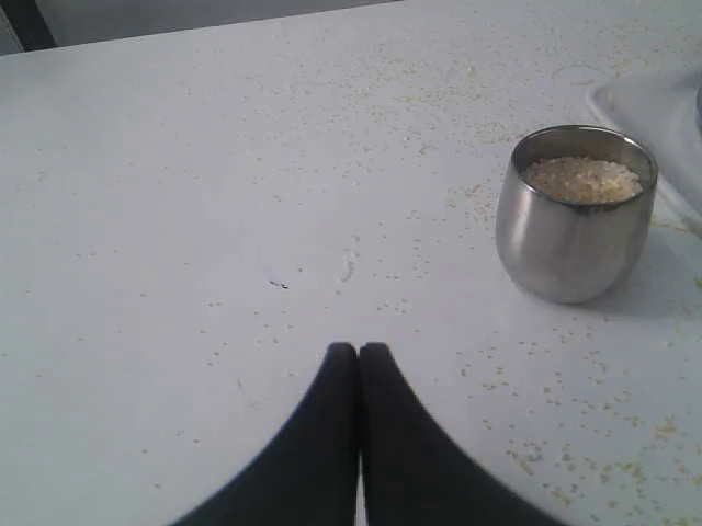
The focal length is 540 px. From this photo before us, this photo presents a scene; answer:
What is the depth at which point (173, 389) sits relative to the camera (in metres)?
0.279

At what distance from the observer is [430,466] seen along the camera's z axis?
0.071 meters

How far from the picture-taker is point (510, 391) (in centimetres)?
25.9

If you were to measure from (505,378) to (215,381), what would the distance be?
14.6 cm

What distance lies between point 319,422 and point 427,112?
0.406 meters

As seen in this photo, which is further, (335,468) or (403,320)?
(403,320)

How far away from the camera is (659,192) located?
353 millimetres

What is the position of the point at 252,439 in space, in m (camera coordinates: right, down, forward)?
(-0.045, 0.094, 0.254)

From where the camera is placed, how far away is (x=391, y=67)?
1.736ft

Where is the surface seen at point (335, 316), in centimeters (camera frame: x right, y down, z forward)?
(-0.8, 4.4, 30.4)

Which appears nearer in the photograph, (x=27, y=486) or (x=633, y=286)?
(x=27, y=486)

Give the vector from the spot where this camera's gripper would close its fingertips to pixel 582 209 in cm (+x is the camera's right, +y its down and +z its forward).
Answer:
(10.4, -4.5, 12.7)

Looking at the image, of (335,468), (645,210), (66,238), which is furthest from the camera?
(66,238)

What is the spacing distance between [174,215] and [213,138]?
0.104 metres

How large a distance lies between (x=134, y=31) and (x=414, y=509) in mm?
1196

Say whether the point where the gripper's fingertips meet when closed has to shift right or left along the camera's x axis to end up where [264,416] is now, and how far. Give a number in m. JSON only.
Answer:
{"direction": "left", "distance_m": 0.043}

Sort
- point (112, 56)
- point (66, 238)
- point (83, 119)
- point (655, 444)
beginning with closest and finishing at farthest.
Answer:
point (655, 444), point (66, 238), point (83, 119), point (112, 56)

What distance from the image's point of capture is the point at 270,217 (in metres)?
0.377

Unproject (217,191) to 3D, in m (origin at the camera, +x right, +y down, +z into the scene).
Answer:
(-0.099, -0.036, 0.407)

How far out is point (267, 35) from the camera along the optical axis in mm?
625

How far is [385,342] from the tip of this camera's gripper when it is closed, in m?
0.170

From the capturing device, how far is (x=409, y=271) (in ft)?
1.065

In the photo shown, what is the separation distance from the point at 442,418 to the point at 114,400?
165mm

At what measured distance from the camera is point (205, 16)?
1067mm

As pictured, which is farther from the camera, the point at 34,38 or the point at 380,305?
the point at 34,38

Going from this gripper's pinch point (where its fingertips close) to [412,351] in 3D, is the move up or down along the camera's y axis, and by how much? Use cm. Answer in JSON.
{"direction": "down", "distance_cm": 2.7}

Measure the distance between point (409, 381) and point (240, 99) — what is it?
1.136ft
